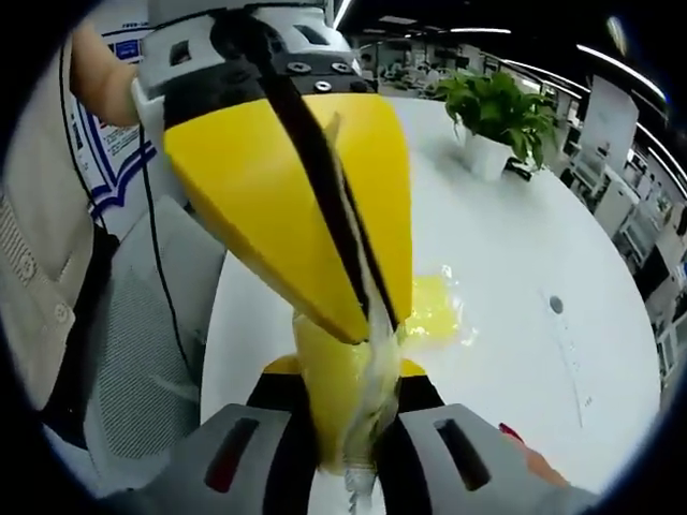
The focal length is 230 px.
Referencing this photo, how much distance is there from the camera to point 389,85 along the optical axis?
4.622 meters

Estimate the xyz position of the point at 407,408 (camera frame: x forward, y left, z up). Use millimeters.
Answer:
(62, -21, -52)

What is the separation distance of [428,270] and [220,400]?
36.8 centimetres

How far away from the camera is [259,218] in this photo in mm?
40

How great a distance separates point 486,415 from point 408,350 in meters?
0.150

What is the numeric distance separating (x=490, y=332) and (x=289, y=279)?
1.112 ft

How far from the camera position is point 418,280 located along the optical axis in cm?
29.5

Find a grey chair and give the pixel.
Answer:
(140, 354)

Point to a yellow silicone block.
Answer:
[335,413]

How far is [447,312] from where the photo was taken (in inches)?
10.23

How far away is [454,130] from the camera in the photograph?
0.841 m

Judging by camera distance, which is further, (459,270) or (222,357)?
(459,270)

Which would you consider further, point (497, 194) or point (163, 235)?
point (497, 194)

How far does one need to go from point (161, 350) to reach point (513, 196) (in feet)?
2.753

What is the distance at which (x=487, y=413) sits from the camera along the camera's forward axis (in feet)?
0.635

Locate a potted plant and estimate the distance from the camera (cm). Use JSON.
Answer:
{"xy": [492, 105], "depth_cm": 37.3}

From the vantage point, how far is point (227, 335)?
286 mm

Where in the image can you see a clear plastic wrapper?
(376,359)

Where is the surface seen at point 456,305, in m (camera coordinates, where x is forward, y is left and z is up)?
(0.307, -0.168, -0.077)

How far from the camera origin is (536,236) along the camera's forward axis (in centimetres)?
39.6

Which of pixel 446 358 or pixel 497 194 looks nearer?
pixel 446 358

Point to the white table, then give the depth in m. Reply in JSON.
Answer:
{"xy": [515, 247], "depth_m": 0.377}
